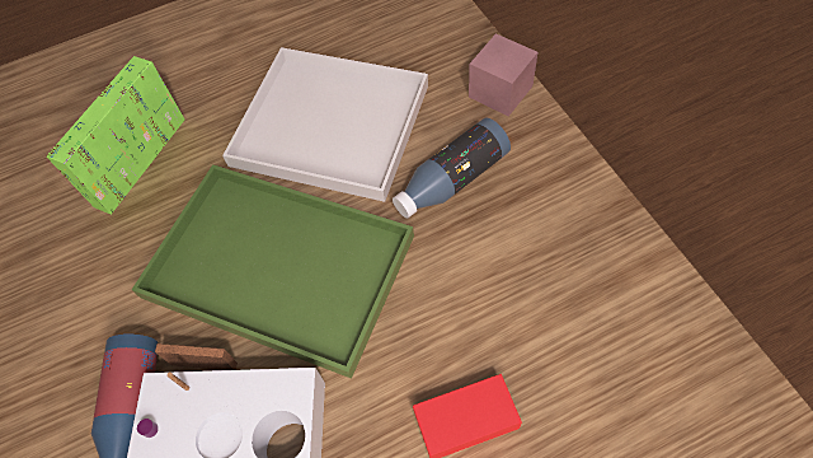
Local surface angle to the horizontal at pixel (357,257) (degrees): 0°
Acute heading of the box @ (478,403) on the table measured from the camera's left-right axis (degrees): 19°
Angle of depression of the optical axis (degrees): 60°
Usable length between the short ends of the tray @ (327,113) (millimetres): 210 mm
